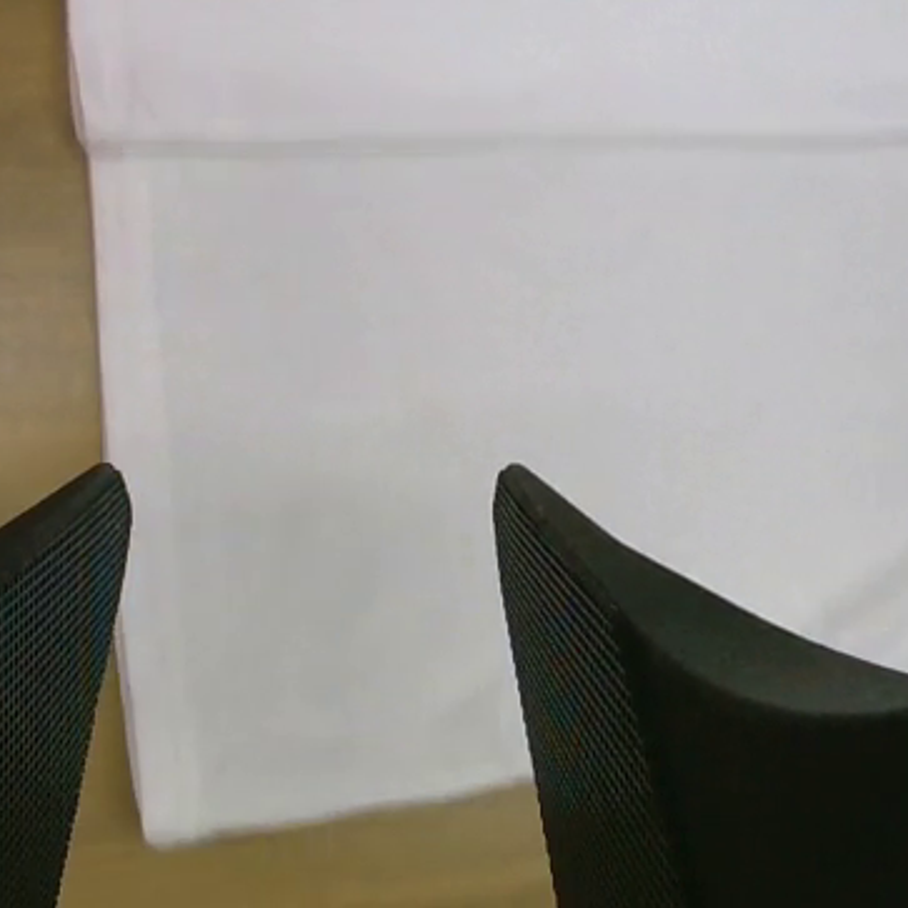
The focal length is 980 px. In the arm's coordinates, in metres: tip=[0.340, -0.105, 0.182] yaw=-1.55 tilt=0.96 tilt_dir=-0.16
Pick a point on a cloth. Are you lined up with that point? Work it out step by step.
Cloth: pixel (566, 158)
Going straight down, the gripper lands at: (197, 454)
Error right in the picture ≈ 0.127 m
Error up in the picture ≈ 0.102 m
Picture right, in the arm's axes = (cos(yaw), sin(yaw)) = (cos(-1.55), sin(-1.55)) = (0.021, -1.000)
Picture up, in the arm's axes = (-sin(yaw), cos(yaw)) = (1.000, 0.021)
Move = error right × picture right + error up × picture up = 0.127 × (0.021, -1.000) + 0.102 × (1.000, 0.021) = (0.105, -0.125) m
Goal = tip + move = (0.340, -0.105) + (0.105, -0.125) = (0.445, -0.230) m
Distance to move = √(0.105² + (-0.125)²) = 0.163 m
Lined up (within 0.02 m)? 0.163 ≥ 0.02, so no
